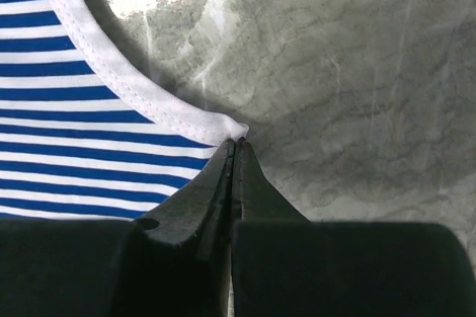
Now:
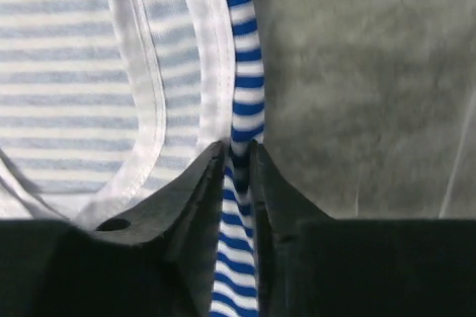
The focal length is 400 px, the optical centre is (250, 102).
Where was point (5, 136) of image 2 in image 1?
out of view
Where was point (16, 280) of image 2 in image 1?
on the gripper
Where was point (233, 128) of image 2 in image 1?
moved
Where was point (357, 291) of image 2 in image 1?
on the gripper
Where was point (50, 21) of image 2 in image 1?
out of view
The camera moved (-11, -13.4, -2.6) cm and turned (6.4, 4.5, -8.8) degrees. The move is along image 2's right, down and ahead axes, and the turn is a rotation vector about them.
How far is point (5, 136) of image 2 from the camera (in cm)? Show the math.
In image 1: out of view, so can't triangulate
Depth by eye ≈ 17.5 cm
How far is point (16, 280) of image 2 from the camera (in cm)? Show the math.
In image 1: it moves with the camera, so can't triangulate
Depth by eye ≈ 3.1 cm
